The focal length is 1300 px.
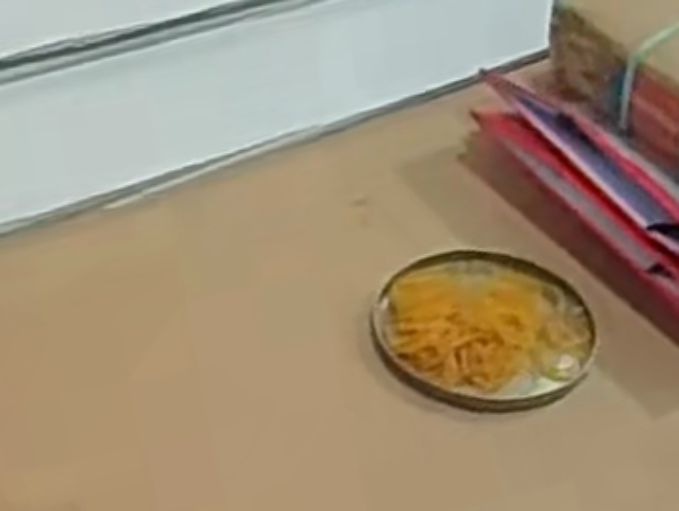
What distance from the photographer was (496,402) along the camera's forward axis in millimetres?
946

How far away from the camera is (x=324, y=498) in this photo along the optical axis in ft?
3.19

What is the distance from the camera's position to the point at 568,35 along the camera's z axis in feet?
4.13

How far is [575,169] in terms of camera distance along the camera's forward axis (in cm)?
108.7

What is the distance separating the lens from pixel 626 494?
1350 mm

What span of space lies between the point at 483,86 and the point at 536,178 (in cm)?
10.8

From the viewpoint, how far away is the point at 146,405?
3.023ft

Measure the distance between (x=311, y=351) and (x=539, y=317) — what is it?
18.4 centimetres

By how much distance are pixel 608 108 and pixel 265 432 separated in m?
0.51

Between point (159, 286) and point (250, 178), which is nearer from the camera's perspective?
point (159, 286)

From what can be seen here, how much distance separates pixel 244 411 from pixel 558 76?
53.4cm

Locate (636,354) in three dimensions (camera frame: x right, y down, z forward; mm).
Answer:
(230, 77, 993)

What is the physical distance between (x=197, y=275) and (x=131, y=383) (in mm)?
121

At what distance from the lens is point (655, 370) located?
0.99 metres

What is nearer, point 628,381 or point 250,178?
point 628,381

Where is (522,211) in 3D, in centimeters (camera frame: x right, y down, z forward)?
(16.4, -4.0, 115.9)

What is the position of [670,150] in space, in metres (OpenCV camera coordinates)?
(0.306, -0.097, 1.196)

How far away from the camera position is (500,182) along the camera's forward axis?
46.04 inches

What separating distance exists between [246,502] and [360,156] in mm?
359

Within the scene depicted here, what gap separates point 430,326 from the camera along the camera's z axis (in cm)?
98.7
